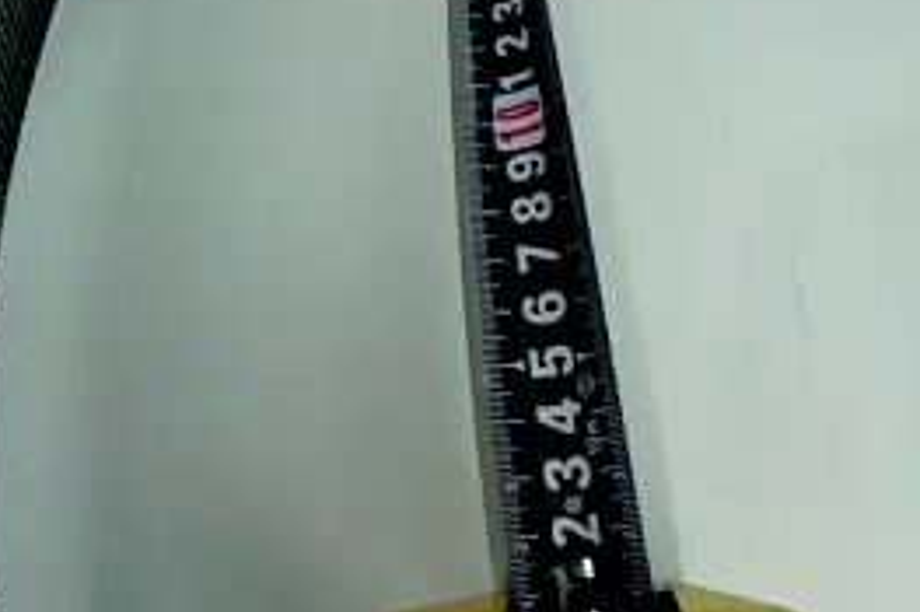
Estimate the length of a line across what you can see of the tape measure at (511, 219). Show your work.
Actual size ≈ 2.3 cm
Opposite edges: (464, 227), (581, 209)
Size in pixels = √((581 - 464)² + (227 - 209)²) = 118 px
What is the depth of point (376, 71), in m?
0.17
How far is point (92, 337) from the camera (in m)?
0.15
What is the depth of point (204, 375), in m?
0.14
